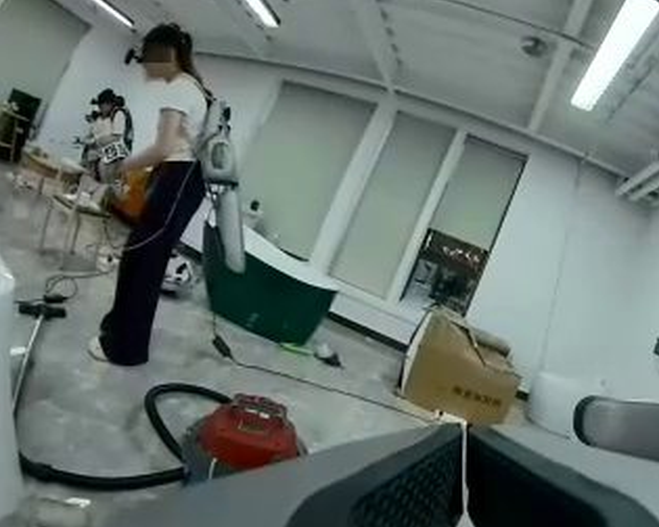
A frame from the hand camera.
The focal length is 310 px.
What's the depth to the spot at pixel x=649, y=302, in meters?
1.79 m.
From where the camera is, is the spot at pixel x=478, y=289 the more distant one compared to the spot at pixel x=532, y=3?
Yes.
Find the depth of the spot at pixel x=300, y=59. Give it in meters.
3.96 m.
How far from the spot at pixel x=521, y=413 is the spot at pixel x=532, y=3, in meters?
3.39 m.
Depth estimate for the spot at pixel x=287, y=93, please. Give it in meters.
4.32 m.
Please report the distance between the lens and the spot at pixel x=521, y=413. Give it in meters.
2.30 m.
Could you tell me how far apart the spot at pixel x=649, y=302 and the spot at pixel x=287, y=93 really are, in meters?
5.01 m.
